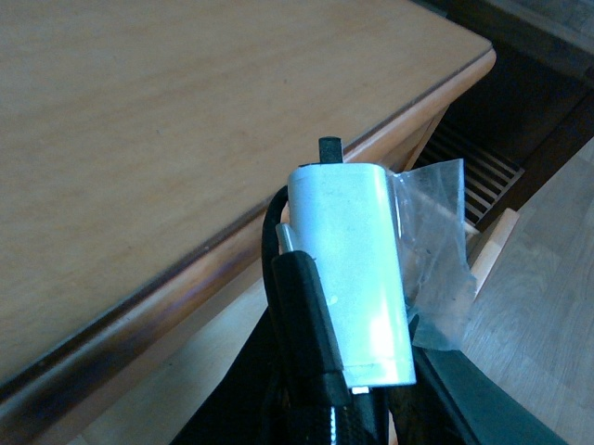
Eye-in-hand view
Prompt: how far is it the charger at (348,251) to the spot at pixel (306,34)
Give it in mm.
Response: Looks like 233 millimetres.

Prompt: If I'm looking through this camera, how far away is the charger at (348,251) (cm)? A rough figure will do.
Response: The depth is 8 centimetres.

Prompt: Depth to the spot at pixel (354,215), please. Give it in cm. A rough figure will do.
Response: Depth: 8 centimetres.

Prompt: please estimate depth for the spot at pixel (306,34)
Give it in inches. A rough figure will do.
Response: Approximately 10 inches.

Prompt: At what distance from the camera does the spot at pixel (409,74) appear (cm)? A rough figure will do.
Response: About 25 centimetres from the camera.

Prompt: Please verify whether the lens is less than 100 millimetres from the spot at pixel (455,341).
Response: Yes

